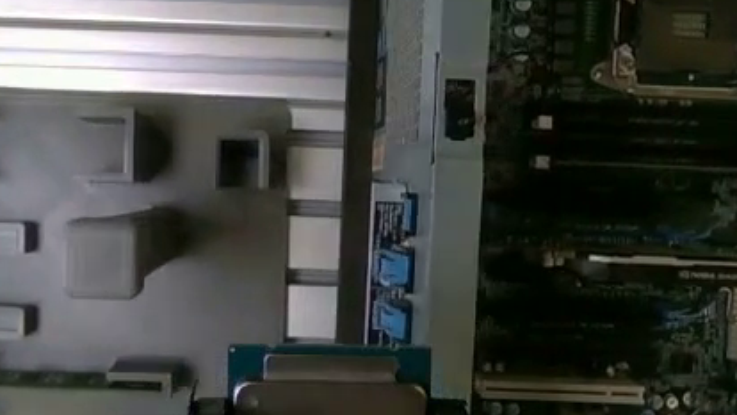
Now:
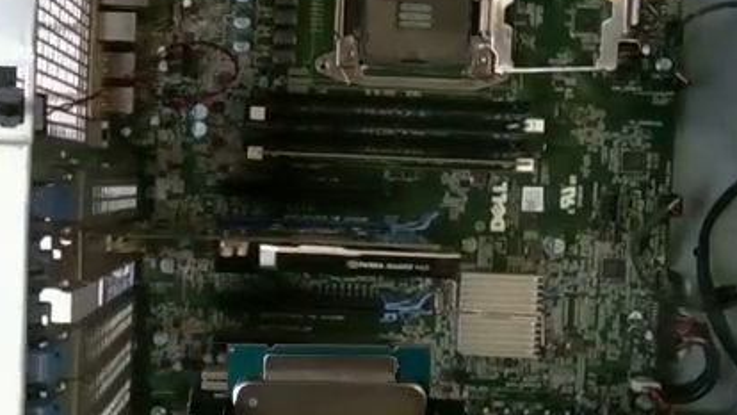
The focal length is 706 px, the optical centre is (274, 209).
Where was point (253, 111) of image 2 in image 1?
[541, 120]
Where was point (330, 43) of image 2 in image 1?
[604, 52]
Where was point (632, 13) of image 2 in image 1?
out of view
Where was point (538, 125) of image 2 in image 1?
out of view
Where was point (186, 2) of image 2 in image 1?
hidden
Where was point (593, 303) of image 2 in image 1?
out of view
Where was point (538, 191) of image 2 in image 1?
out of view
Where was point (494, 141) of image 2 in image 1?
out of view
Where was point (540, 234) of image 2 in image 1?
out of view
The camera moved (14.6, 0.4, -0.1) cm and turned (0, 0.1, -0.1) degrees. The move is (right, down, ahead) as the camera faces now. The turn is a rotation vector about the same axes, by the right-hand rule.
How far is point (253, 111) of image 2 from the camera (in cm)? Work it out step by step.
In image 1: (541, 120)
Lens distortion: small
Corrected for the turn = (541, 120) rotated by (0, -0.1, 0.1) degrees = (540, 121)
Disparity in x = 540 - 253 = 287 px
Pixels from centre = 540 - 274 = 266 px
Depth = (focal length × move right - pixels from centre × move ahead) / disparity = (706 × 14.6 - 266 × (-0.1)) / 287 = (10307.6 - (-26.6)) / 287 = 10334.2 / 287 = 36.0 cm
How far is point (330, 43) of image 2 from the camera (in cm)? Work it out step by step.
In image 1: (604, 52)
Lens distortion: small
Corrected for the turn = (604, 52) rotated by (0, -0.1, 0.1) degrees = (603, 53)
Disparity in x = 603 - 330 = 273 px
Pixels from centre = 603 - 274 = 329 px
Depth = (focal length × move right - pixels from centre × move ahead) / disparity = (706 × 14.6 - 329 × (-0.1)) / 273 = (10307.6 - (-32.9)) / 273 = 10340.5 / 273 = 37.9 cm
